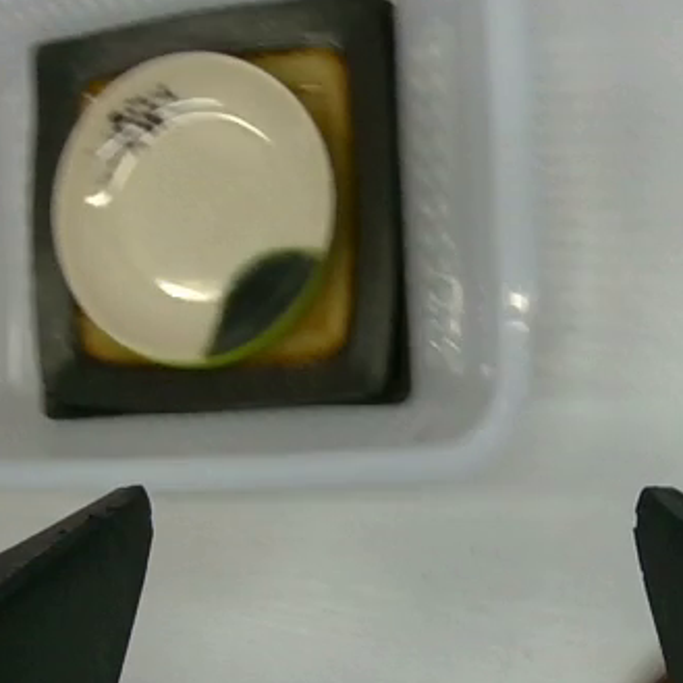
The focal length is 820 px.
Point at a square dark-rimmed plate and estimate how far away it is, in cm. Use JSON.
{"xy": [358, 368], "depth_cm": 38.8}
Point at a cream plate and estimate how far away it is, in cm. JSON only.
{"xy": [192, 202], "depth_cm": 41.0}
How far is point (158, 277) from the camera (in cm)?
41.3
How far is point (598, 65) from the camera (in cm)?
40.1
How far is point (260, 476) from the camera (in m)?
0.33
